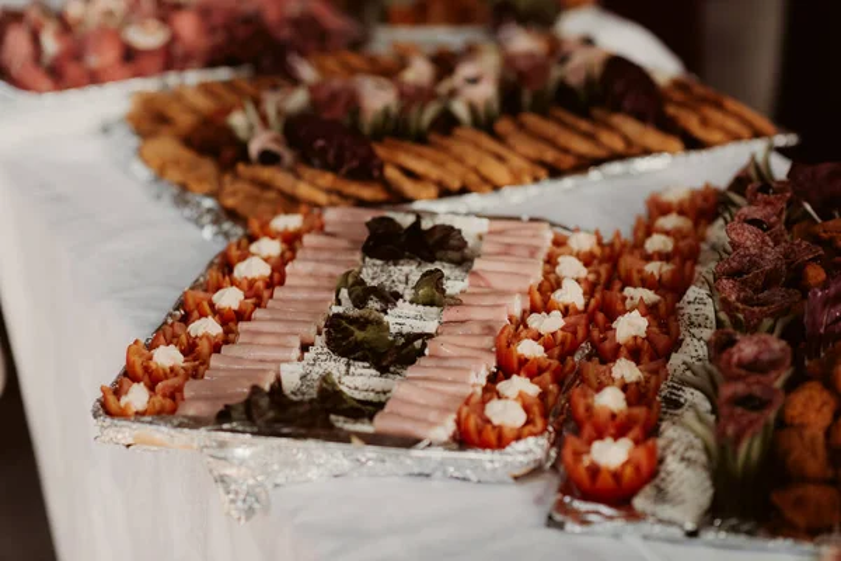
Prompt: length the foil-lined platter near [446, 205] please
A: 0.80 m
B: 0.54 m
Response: B

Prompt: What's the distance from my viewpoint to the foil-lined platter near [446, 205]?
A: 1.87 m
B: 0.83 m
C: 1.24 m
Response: C

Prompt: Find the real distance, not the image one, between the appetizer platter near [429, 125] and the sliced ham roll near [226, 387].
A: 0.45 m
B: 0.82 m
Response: A

